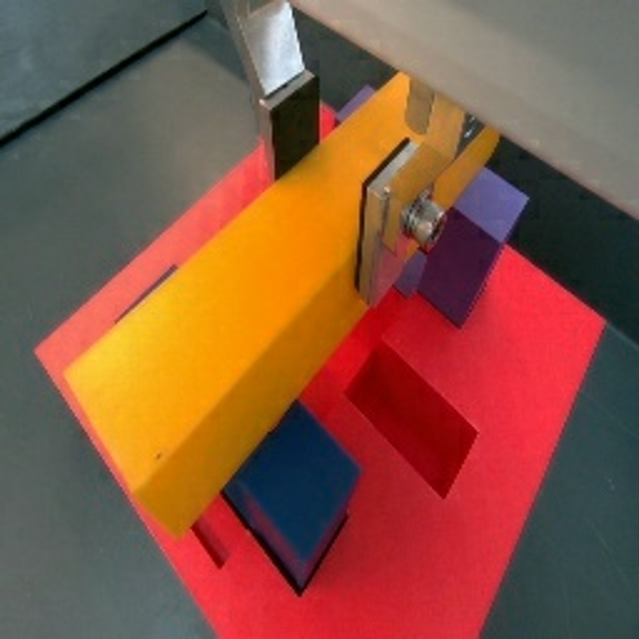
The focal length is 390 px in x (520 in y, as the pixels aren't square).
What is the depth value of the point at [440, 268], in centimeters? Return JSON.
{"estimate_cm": 20.8}
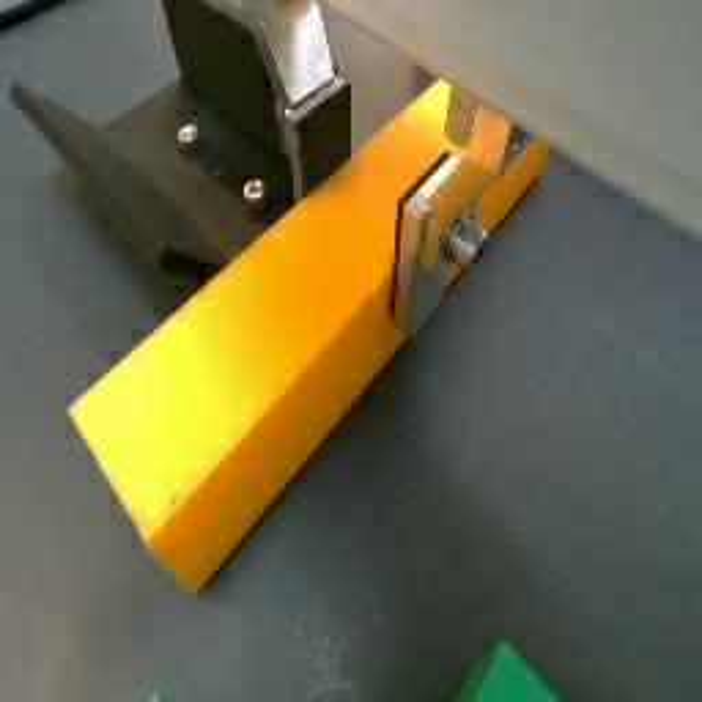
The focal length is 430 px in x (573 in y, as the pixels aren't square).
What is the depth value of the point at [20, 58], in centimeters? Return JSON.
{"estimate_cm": 27.4}
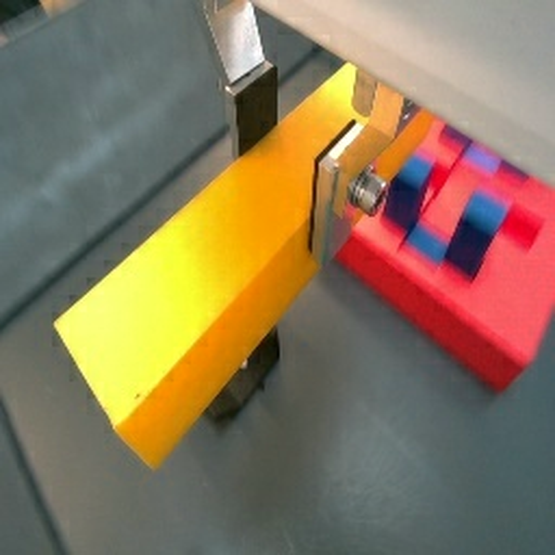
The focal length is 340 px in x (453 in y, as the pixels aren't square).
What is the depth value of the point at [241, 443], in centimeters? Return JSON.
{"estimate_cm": 32.7}
